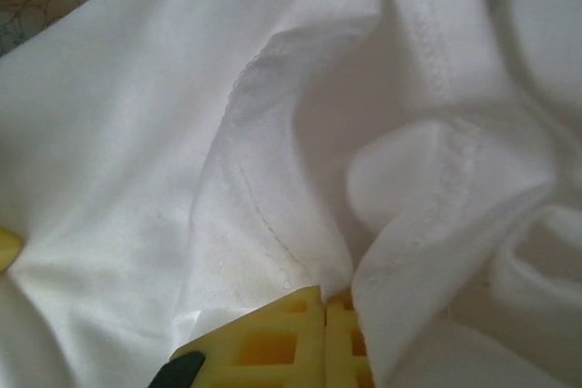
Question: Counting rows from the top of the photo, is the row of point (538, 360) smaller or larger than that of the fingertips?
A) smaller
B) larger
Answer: B

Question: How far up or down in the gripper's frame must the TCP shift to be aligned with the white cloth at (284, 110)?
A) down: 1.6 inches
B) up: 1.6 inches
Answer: B

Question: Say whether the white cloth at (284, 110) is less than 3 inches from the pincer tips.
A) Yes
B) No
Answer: A

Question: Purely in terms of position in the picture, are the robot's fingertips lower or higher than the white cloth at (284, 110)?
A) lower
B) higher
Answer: A

